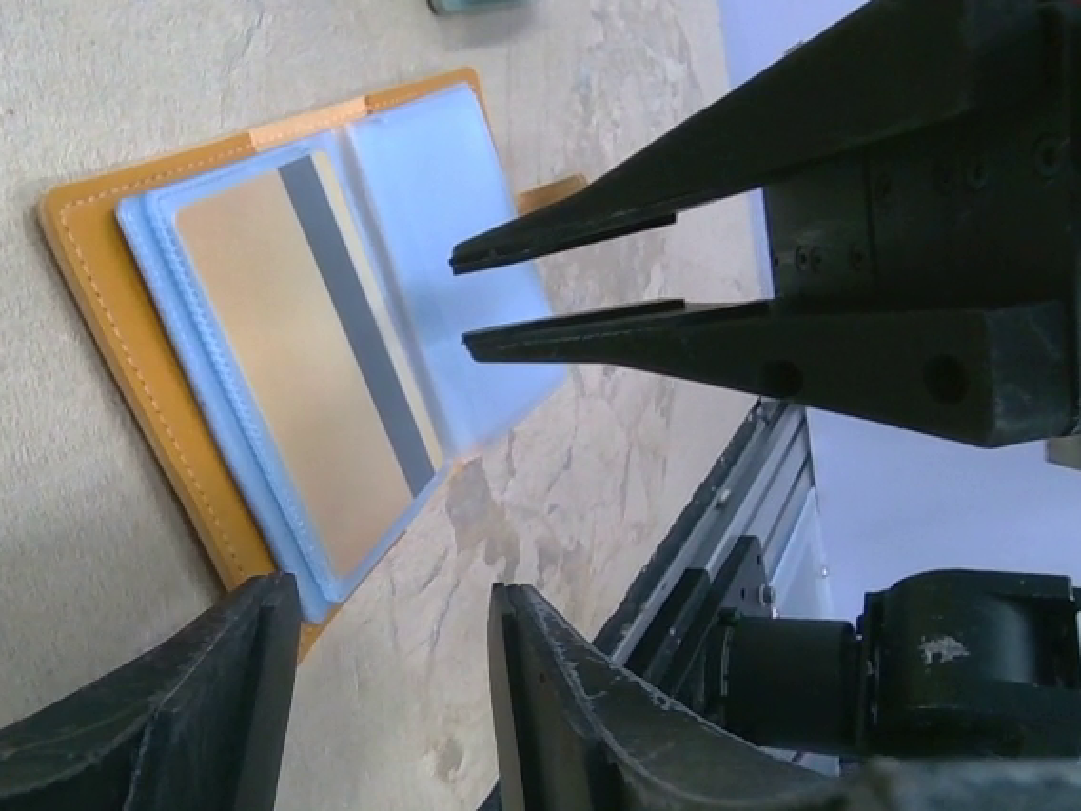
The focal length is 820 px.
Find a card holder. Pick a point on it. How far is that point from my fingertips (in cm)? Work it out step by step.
Where the fingertips would meet: at (392, 597), depth: about 14.8 cm
Card holder: at (290, 246), depth: about 18.0 cm
Ahead = object depth - fingertip depth = 18.0 - 14.8 = 3.2 cm
Right of the fingertips: about -2.4 cm
Down from the fingertips: about -7.1 cm
Straight-line distance = sqrt(ahead^2 + right^2 + down^2) = sqrt(3.2^2 + (-2.4)^2 + (-7.1)^2) = 8.1 cm
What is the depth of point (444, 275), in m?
0.230
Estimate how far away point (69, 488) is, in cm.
14.5
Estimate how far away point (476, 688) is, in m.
0.250
